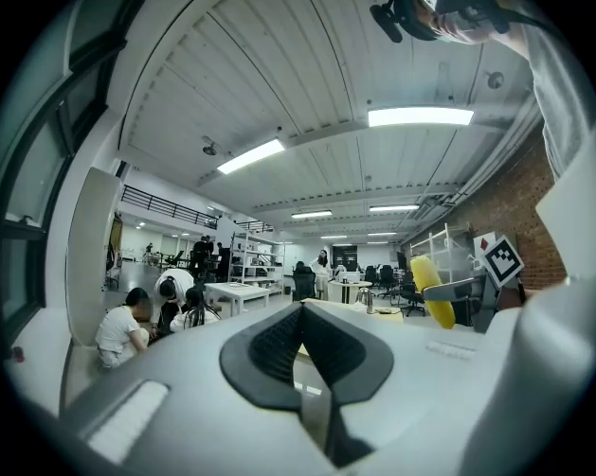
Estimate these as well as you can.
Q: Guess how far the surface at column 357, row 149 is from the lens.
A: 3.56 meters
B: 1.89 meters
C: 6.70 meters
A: B
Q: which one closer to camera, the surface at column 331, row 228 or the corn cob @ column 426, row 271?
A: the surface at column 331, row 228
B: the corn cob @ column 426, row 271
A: B
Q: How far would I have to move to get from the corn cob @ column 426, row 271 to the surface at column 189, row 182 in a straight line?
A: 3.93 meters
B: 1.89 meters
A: A
